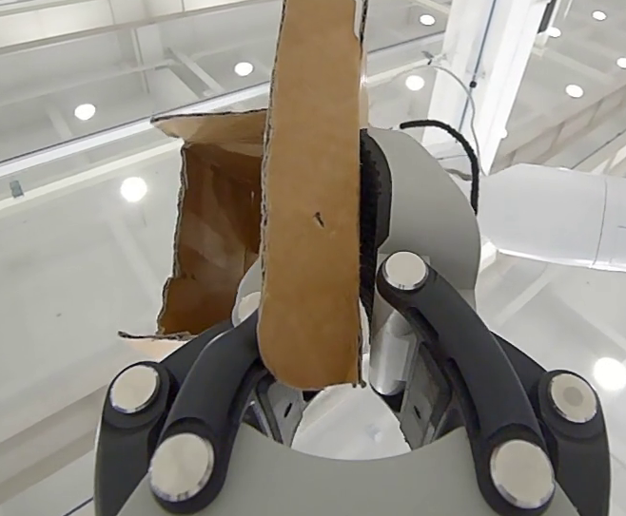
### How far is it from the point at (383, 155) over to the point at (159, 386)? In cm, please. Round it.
6 centimetres

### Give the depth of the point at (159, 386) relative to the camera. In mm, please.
It's 85 millimetres away.

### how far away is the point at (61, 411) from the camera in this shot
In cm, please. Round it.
Roughly 348 centimetres from the viewpoint.

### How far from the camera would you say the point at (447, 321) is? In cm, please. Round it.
8 centimetres, roughly.

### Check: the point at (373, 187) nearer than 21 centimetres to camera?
yep

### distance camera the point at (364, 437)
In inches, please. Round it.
It's roughly 129 inches from the lens.

